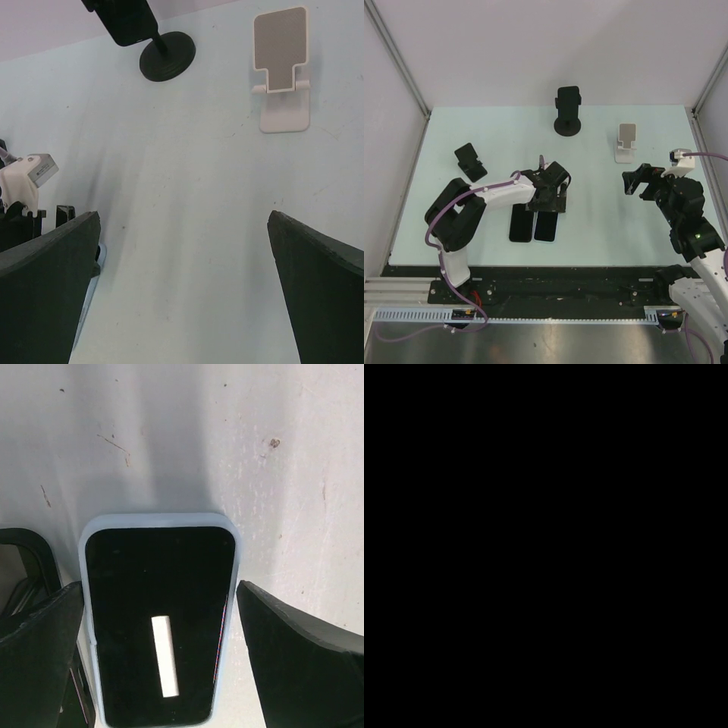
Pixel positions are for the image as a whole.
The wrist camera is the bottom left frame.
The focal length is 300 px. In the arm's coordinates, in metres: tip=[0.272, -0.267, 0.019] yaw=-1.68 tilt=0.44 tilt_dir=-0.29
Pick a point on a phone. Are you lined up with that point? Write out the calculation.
Phone: at (159, 623)
Going straight down, the gripper lands at: (159, 583)
Offset right in the picture: about -0.001 m
Offset up in the picture: about -0.023 m
Picture right, in the arm's axes = (cos(yaw), sin(yaw)) = (cos(-1.68), sin(-1.68)) = (-0.109, -0.994)
Picture up, in the arm's axes = (-sin(yaw), cos(yaw)) = (0.994, -0.109)
Move = offset right * picture right + offset up * picture up = -0.001 * (-0.109, -0.994) + (-0.023) * (0.994, -0.109) = (-0.023, 0.004) m
Target = tip + move = (0.272, -0.267) + (-0.023, 0.004) = (0.249, -0.263) m
Distance to move = sqrt((-0.023)^2 + 0.004^2) = 0.023 m
Lined up (within 0.02 m)? 0.023 >= 0.02, so no
